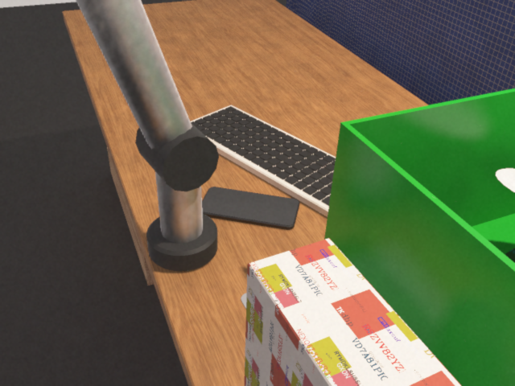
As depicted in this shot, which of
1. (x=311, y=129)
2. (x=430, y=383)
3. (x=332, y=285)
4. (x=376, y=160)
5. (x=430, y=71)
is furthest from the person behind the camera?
(x=430, y=71)

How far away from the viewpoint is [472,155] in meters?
0.678

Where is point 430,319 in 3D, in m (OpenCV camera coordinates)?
(0.162, 0.119, 0.491)

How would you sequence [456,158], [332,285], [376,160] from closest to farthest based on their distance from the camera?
[332,285]
[376,160]
[456,158]

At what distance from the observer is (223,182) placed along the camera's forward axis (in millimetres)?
850

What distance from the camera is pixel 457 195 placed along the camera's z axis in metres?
0.712

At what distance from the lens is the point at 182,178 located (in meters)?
0.602

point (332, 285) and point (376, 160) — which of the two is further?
point (376, 160)

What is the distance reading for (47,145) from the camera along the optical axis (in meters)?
2.543

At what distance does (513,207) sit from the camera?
31.07 inches

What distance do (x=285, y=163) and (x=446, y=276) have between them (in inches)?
17.68

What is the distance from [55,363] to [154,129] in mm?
1230

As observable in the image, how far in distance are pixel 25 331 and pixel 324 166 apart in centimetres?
122.9

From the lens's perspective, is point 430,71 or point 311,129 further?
point 430,71

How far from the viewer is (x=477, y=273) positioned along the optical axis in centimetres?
41.9

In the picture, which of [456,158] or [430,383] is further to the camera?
[456,158]

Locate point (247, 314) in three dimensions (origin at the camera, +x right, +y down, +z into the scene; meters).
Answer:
(-0.006, 0.071, 0.306)

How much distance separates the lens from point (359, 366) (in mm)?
233

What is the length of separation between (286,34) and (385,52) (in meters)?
0.278

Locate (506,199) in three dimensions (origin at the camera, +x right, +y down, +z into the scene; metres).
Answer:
(0.367, 0.010, 0.770)

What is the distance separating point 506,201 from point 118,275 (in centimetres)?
140.2

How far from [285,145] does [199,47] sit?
21.58 inches

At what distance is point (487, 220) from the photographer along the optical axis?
30.70 inches
